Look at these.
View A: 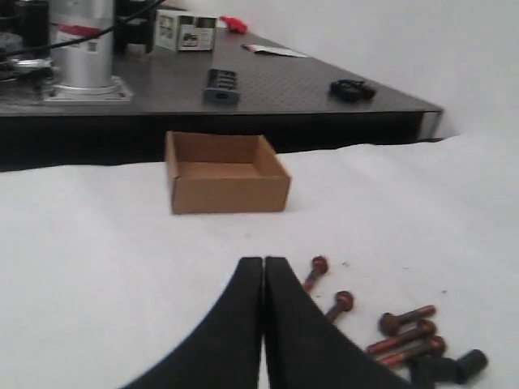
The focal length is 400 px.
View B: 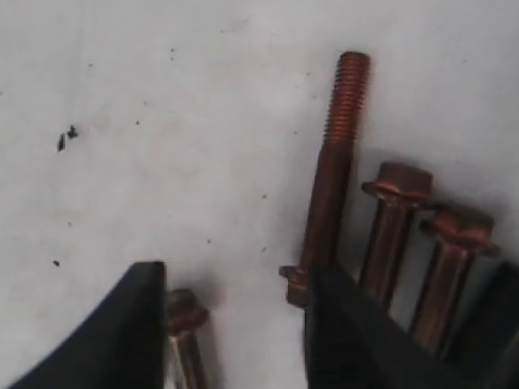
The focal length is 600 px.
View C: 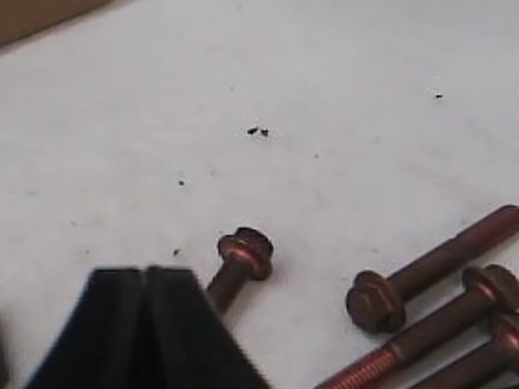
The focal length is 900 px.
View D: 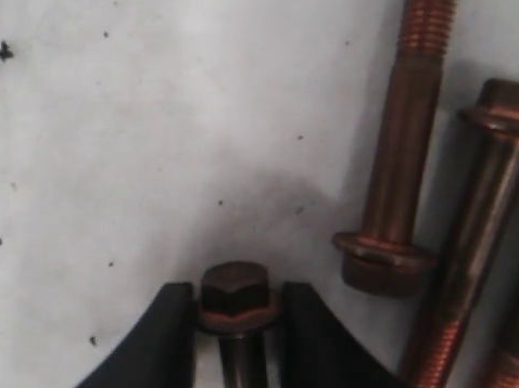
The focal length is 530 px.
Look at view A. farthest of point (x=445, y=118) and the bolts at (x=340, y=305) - Point (x=445, y=118)
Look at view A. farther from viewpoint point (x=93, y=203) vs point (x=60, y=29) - Point (x=60, y=29)
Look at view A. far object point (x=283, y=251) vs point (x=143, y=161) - Point (x=143, y=161)
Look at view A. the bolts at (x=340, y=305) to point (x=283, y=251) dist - 96 millimetres
